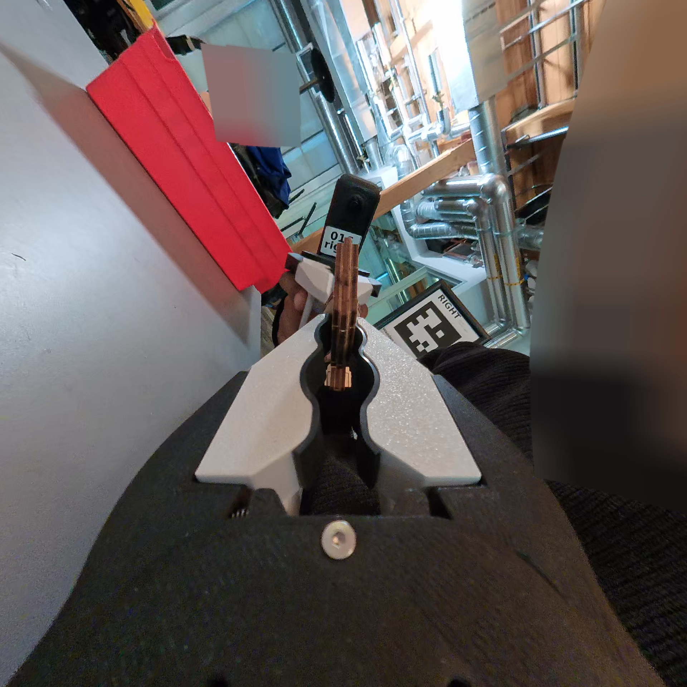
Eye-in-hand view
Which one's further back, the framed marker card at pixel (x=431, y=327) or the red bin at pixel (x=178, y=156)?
the framed marker card
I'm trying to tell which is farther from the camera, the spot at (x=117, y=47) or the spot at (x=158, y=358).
the spot at (x=117, y=47)
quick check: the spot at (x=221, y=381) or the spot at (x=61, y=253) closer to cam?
the spot at (x=61, y=253)
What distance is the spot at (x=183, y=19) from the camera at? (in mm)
4471 mm
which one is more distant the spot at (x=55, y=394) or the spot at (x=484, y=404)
the spot at (x=484, y=404)
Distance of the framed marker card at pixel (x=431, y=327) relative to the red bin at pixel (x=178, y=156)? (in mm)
756 mm
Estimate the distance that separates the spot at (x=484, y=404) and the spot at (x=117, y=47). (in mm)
4053 mm
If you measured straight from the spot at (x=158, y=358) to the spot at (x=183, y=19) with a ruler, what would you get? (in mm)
7033 mm
